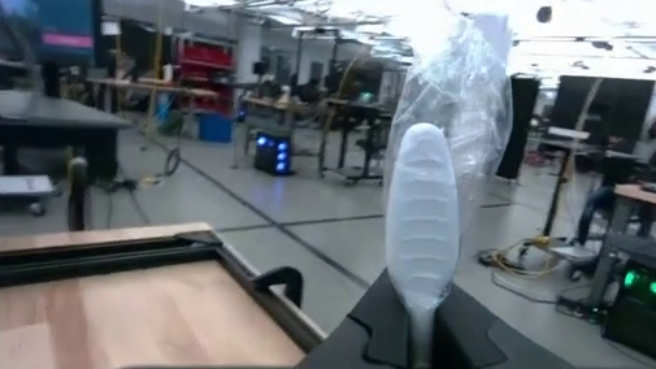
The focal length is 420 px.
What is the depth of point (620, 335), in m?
2.415
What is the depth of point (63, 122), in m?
0.932
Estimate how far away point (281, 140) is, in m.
4.926
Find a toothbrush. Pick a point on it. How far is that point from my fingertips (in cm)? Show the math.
Where the fingertips would meet: at (412, 281), depth ~ 10.9 cm
Toothbrush: at (424, 203), depth ~ 8.7 cm
Forward = object depth - fingertip depth = 8.7 - 10.9 = -2.2 cm
Right of the fingertips ~ 0.0 cm
Down from the fingertips ~ -2.0 cm
Distance = sqrt(forward**2 + right**2 + down**2) = sqrt((-2.2)**2 + 0.0**2 + (-2.0)**2) = 3.0 cm
